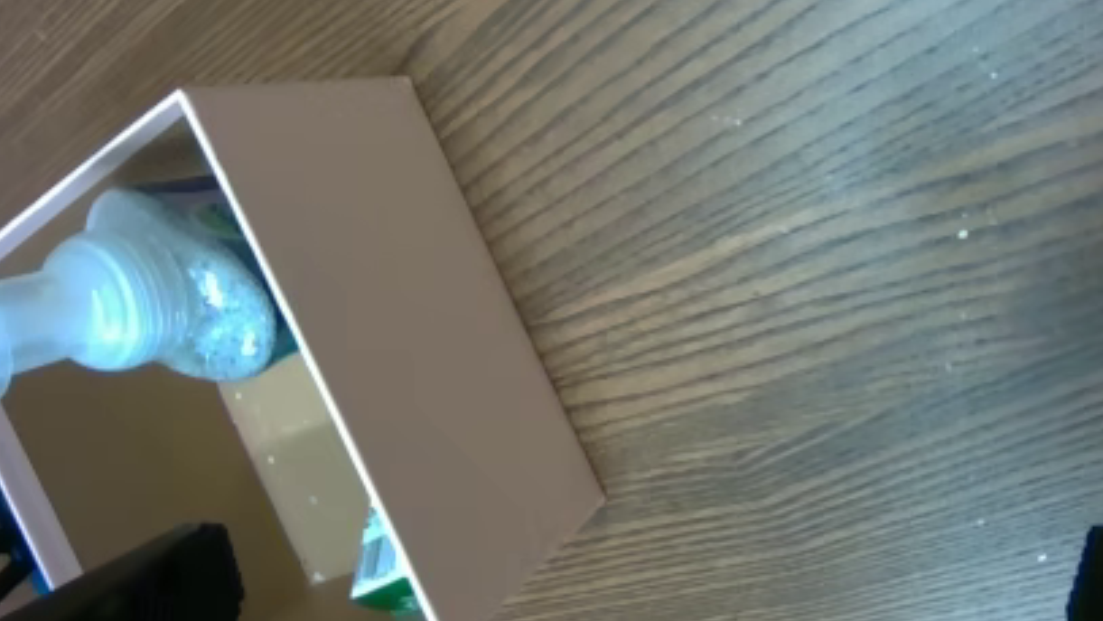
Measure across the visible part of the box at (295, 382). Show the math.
True size ~ 21.4 cm
Edges: (15, 514), (503, 284)
Size in the image = sqrt((503 - 15)**2 + (514 - 284)**2) = 539 px
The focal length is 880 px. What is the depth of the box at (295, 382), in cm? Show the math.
Depth = focal length * true size / size in the image = 880 * 21.4 / 539 = 34.9 cm
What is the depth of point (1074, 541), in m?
0.278
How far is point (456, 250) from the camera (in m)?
0.331
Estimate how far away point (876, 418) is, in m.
0.297
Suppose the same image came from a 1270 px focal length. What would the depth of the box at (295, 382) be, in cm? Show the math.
Depth = focal length * true size / size in the image = 1270 * 21.4 / 539 = 50.4 cm
